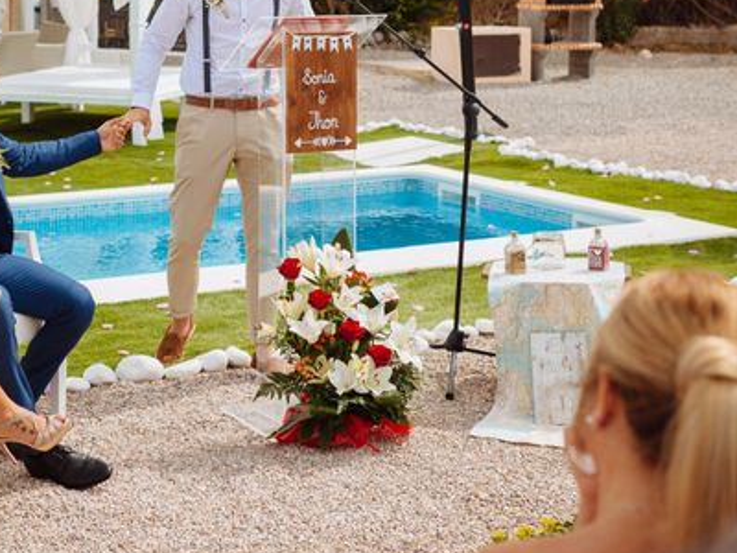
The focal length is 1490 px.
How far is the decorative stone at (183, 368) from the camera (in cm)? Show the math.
Edges: (164, 375), (202, 364)
Real size ≈ 15.4 cm
Apparent size = √((202 − 164)² + (375 − 364)²) = 40 px
Distance from the camera = focal length × real size ÷ apparent size = 1490 × 15.4 ÷ 40 = 573.6 cm
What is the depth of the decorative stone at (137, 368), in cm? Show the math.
Edges: (115, 370), (164, 370)
Real size ≈ 19.2 cm
Apparent size = 164 − 115 = 49 px
Distance from the camera = focal length × real size ÷ apparent size = 1490 × 19.2 ÷ 49 = 583.8 cm
